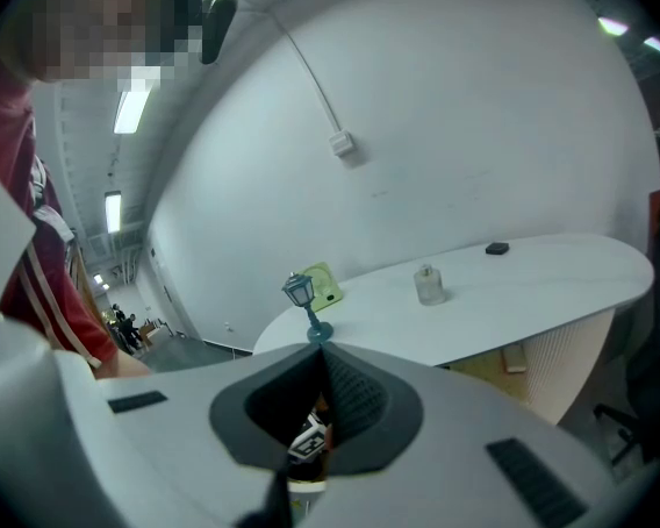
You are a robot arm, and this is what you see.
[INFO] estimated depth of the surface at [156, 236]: 2012mm
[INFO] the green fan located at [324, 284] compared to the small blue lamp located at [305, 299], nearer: the small blue lamp
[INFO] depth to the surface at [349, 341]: 423mm
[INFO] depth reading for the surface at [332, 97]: 624mm
